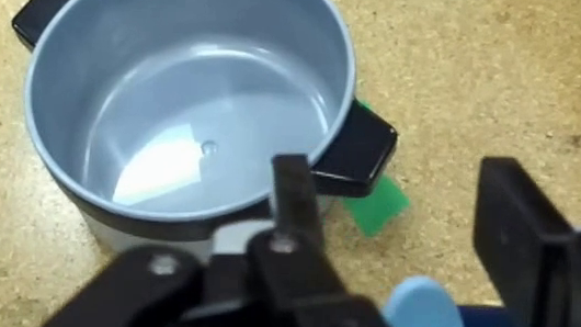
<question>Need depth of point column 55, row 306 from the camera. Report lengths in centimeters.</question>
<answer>31.2 cm, roughly.</answer>
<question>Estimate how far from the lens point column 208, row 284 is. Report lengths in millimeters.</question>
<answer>124 mm.</answer>
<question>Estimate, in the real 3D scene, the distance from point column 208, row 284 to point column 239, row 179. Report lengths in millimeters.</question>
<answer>I get 211 mm.</answer>
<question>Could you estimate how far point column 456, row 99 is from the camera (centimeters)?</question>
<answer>Roughly 35.3 cm from the viewpoint.</answer>
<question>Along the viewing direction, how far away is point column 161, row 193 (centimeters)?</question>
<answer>Close to 33.3 cm.</answer>
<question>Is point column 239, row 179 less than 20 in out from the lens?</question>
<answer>yes</answer>
